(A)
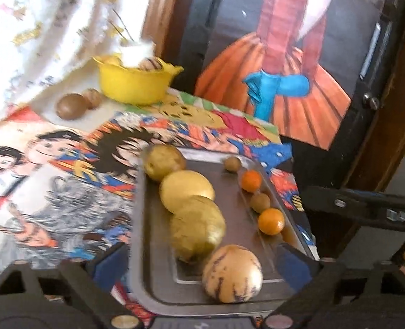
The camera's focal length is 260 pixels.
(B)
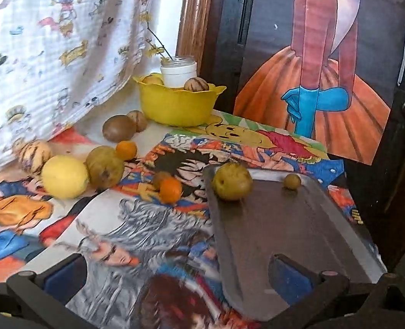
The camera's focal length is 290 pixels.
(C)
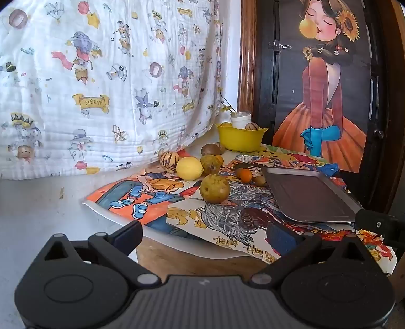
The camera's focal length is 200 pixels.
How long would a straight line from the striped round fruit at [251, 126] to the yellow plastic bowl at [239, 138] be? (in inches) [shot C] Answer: 2.6 inches
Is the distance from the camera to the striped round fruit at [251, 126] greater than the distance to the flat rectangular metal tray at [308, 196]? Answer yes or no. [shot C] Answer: yes
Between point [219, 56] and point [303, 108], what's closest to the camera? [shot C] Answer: point [219, 56]
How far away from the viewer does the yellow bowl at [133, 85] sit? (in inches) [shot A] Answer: 21.3 inches
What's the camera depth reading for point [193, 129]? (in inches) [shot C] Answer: 24.4 inches
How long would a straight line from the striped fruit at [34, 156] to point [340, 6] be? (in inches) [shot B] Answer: 39.6 inches
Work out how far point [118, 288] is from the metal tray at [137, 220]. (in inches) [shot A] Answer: 3.3 inches
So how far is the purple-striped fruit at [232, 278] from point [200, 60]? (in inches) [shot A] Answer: 33.3 inches
